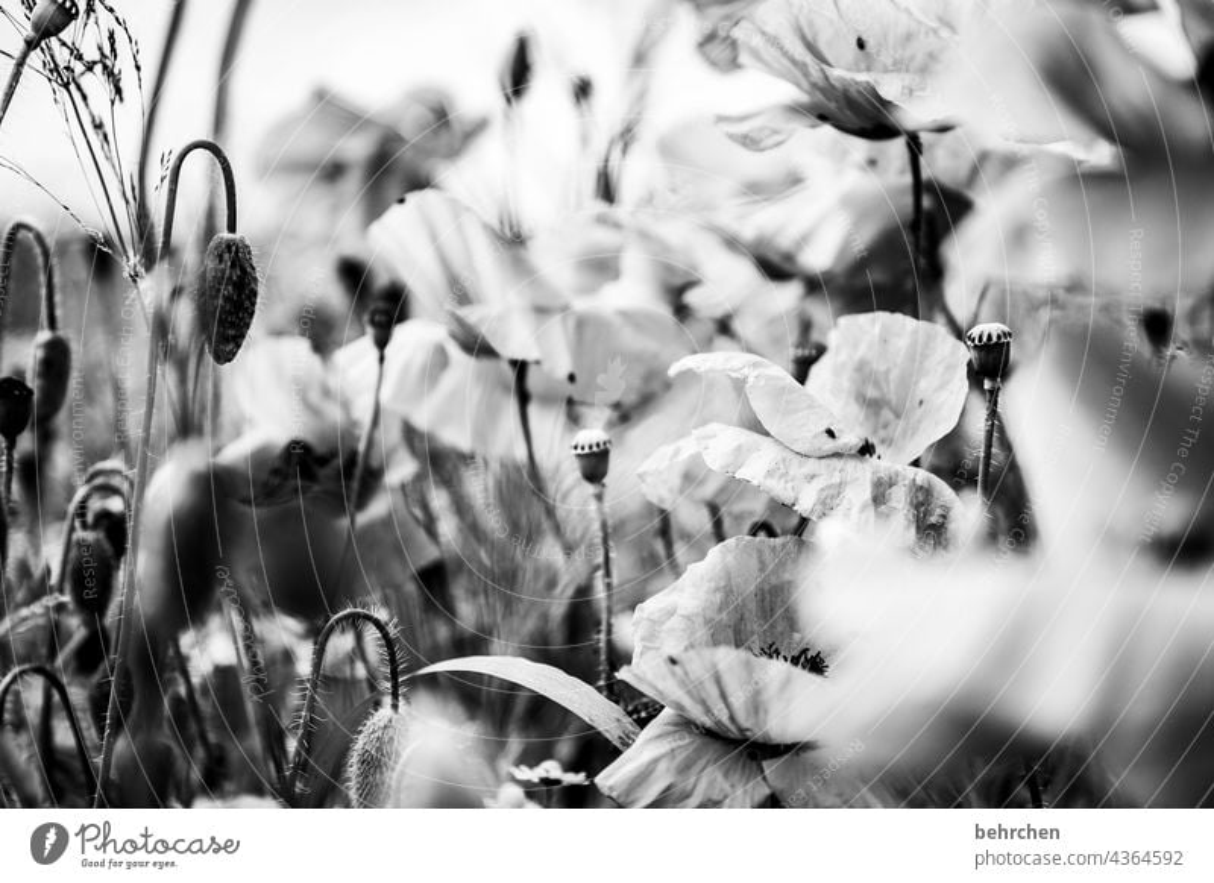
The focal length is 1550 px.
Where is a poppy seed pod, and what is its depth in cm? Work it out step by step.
Position in the image: (226, 296)
Edge pixels: (222, 363), (231, 234)
Apparent size = sqrt((231 - 222)^2 + (363 - 234)^2) = 129 px
Real size: about 2.1 cm
Depth = focal length * real size / apparent size = 1550 * 2.1 / 129 = 25.2 cm
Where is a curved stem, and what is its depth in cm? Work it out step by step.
Position in the image: (143, 448)
Edge pixels: (93, 803), (202, 138)
Apparent size = sqrt((202 - 93)^2 + (803 - 138)^2) = 674 px
Real size: about 11.3 cm
Depth = focal length * real size / apparent size = 1550 * 11.3 / 674 = 26.0 cm
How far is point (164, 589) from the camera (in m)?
0.259
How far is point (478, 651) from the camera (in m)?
0.256
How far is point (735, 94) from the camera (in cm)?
25.6
